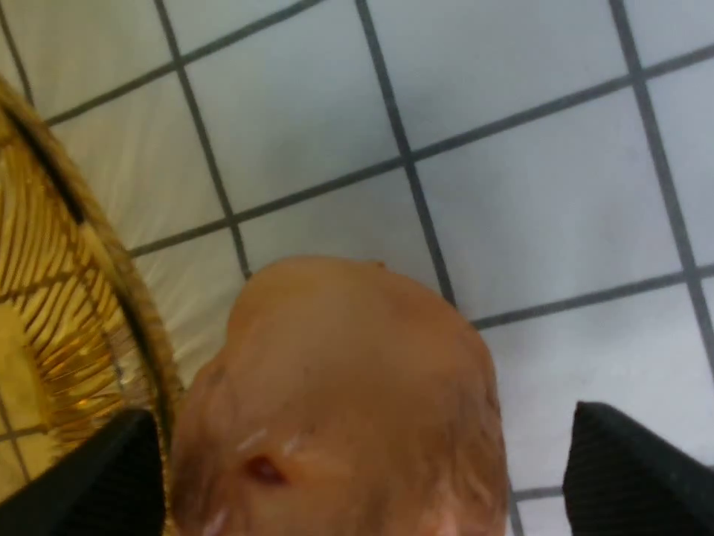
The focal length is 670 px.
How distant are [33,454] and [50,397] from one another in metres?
0.02

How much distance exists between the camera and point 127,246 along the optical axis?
175 mm

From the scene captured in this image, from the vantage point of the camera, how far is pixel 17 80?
0.582ft

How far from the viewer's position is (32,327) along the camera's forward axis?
19.0cm

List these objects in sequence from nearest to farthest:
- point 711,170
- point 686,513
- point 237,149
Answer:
1. point 686,513
2. point 711,170
3. point 237,149

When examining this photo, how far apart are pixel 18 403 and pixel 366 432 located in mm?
139

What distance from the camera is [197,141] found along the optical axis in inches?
6.47

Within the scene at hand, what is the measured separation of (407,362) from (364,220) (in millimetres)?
51

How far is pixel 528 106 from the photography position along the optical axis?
0.14 m

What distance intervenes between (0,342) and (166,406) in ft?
0.19

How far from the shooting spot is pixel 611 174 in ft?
0.44

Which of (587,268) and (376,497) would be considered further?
(587,268)

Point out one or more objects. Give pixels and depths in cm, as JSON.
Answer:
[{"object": "potato", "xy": [340, 402], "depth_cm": 10.4}]

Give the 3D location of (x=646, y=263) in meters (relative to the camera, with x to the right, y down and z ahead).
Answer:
(0.057, -0.001, 0.136)

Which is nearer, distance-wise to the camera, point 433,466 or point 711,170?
point 433,466

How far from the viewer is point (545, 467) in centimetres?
14.9

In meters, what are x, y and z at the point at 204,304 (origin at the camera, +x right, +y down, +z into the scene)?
(-0.039, 0.009, 0.171)

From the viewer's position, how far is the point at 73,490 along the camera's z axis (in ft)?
0.28
